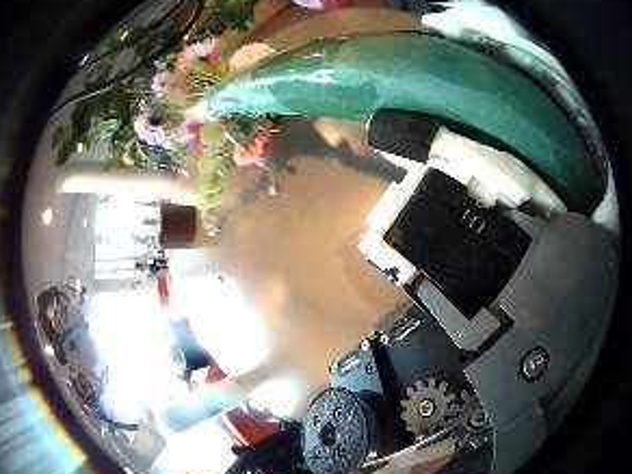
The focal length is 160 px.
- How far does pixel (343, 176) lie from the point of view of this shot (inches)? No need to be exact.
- Looks like 5 in.
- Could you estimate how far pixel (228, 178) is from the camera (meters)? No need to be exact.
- The camera is 0.24 m from pixel (228, 178).
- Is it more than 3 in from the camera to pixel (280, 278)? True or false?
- True
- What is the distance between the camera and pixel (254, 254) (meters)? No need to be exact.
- Close to 0.19 m.
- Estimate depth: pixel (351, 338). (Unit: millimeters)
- That's 120 mm.
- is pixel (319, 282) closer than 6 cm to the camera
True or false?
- False
